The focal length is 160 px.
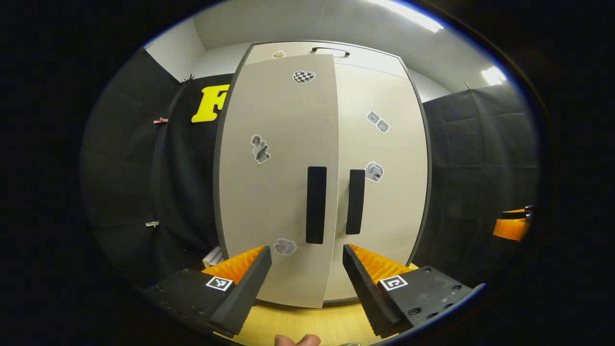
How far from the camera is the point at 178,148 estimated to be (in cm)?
66.9

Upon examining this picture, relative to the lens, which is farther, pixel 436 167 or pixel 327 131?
pixel 436 167

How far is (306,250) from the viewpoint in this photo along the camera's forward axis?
26.0 centimetres

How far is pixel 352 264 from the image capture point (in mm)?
103

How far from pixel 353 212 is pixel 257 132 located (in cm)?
25.6

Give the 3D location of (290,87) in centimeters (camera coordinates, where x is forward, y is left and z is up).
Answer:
(27.5, 3.2, 21.2)

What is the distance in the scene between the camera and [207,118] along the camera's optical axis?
728 mm

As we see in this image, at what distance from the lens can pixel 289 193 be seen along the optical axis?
0.268 m

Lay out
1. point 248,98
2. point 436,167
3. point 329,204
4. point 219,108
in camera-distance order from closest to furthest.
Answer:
1. point 329,204
2. point 248,98
3. point 436,167
4. point 219,108

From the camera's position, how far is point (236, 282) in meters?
0.071

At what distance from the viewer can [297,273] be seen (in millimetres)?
263

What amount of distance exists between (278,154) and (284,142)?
0.026 m

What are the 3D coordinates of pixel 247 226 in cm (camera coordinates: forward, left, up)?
(28.5, 12.1, -11.9)

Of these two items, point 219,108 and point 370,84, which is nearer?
point 370,84

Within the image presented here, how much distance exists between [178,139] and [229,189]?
77.0 cm

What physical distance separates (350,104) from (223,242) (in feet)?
1.572

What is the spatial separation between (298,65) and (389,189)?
394 mm

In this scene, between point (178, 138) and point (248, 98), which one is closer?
point (248, 98)

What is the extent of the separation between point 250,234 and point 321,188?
0.186m

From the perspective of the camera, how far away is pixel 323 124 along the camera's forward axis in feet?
0.847

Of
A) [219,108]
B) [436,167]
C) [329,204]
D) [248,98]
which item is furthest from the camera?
[219,108]

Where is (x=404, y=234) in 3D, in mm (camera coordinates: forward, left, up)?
(314, -255, -173)

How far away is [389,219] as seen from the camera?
12.16 inches
